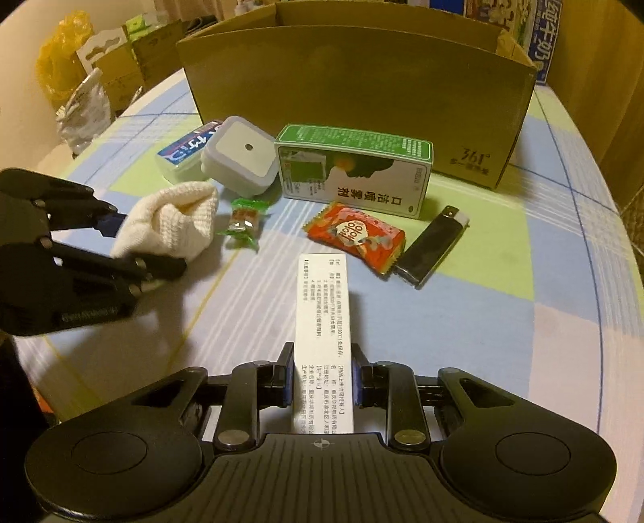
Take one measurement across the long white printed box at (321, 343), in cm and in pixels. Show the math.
True size ≈ 2.3 cm
Opposite edges: (294, 343), (350, 343)
Size in the image = 350 - 294 = 56 px
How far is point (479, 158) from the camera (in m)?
0.225
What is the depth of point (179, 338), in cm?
18.4
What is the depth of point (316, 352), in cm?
12.1
